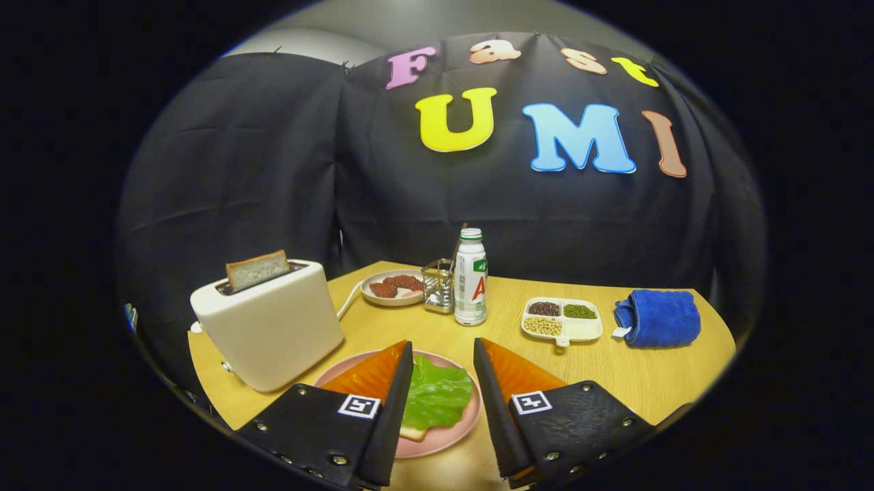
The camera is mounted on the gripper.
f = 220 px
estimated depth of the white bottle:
39.1 centimeters
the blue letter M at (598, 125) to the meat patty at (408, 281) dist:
86.0 centimeters
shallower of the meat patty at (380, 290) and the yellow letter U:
the meat patty
